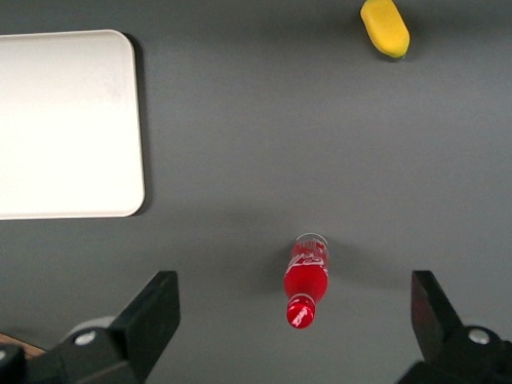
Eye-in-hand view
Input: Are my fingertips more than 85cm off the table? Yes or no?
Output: No
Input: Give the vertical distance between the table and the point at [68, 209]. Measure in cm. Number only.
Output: 0.0
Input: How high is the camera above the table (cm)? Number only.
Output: 56.2
